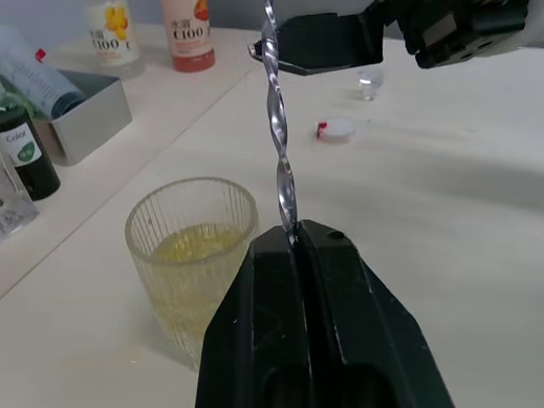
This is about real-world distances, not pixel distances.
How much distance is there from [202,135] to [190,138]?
0.014 metres

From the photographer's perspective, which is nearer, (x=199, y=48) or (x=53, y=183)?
(x=53, y=183)

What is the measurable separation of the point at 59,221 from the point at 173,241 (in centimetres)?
18.3

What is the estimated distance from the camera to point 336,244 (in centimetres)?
7.8

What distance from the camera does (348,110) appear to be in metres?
0.472

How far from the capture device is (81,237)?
1.137 ft

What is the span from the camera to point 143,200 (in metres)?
0.223

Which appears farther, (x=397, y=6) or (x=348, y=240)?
(x=397, y=6)

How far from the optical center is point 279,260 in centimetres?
7.3

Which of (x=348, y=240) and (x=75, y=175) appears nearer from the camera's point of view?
(x=348, y=240)

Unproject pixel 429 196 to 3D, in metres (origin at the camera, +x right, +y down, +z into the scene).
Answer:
(0.132, -0.006, 0.351)

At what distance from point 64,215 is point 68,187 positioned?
44 millimetres

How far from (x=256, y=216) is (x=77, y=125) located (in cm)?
29.5

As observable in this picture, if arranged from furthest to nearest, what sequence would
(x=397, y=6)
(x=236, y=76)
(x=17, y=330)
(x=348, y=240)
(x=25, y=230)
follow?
(x=236, y=76) > (x=25, y=230) > (x=17, y=330) > (x=397, y=6) > (x=348, y=240)

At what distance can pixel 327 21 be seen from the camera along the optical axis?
8.26 inches

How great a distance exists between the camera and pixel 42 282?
310mm

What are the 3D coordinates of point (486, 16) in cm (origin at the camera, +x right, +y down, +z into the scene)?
(9.0, -7.9, 17.3)

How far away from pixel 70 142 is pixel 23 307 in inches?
7.39

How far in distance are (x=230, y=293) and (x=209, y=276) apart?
12.9 cm

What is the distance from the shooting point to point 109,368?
25.0 cm

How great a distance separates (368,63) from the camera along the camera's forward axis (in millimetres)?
222

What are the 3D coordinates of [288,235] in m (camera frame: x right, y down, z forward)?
(0.003, 0.006, 0.085)

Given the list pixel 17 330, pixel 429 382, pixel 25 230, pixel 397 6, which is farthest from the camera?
pixel 25 230
